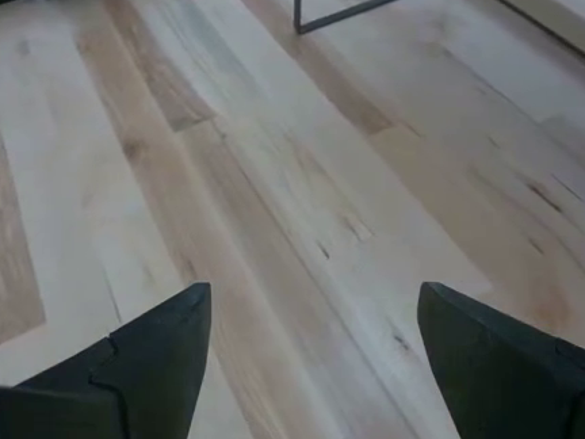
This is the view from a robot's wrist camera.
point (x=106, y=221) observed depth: 31.4 centimetres
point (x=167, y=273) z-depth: 29.1 centimetres
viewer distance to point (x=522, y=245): 30.1 centimetres
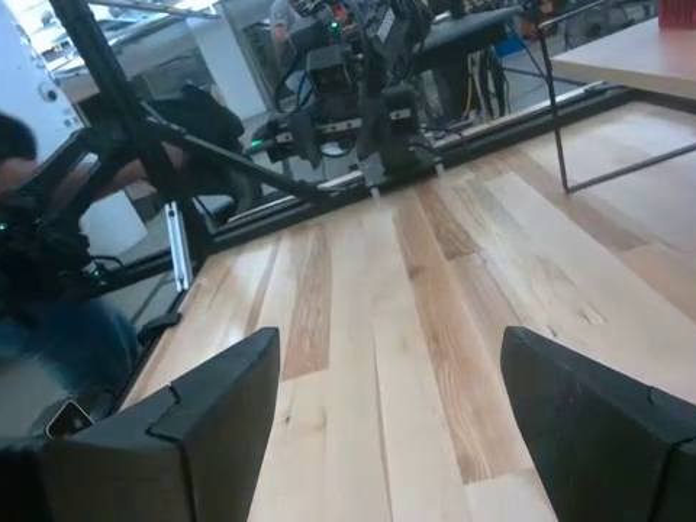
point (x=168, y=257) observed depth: 82.2 centimetres
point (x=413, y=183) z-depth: 74.1 centimetres
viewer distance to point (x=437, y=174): 73.6 centimetres
